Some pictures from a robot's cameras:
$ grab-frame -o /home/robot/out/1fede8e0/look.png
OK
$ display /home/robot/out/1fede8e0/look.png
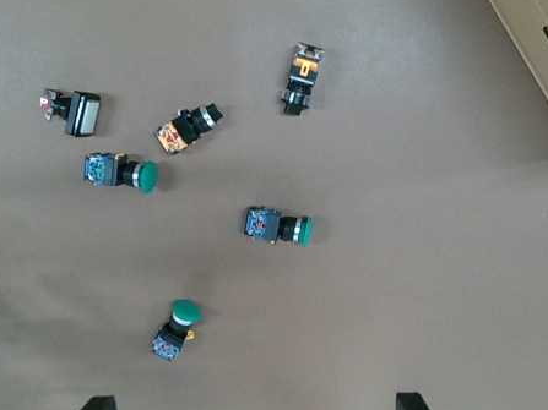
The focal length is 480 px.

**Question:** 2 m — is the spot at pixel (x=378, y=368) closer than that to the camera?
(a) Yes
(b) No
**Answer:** a

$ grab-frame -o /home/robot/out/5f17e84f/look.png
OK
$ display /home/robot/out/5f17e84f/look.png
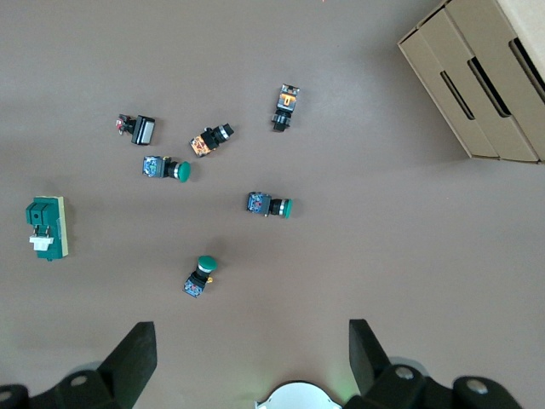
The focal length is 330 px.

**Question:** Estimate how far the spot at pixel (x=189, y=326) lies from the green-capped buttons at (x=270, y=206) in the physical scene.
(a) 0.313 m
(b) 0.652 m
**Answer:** a

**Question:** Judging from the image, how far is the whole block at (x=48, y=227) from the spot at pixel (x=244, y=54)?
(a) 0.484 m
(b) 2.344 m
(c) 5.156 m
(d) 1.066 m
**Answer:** a

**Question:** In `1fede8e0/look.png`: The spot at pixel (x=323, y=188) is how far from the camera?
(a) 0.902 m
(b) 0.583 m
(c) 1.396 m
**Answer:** b

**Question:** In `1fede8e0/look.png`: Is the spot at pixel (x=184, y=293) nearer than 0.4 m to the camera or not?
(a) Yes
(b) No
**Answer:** b

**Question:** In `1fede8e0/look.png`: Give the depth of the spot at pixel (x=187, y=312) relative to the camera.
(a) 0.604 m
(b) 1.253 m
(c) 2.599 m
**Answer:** a

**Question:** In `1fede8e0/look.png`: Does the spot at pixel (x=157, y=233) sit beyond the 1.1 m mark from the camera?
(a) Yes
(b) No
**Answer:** b

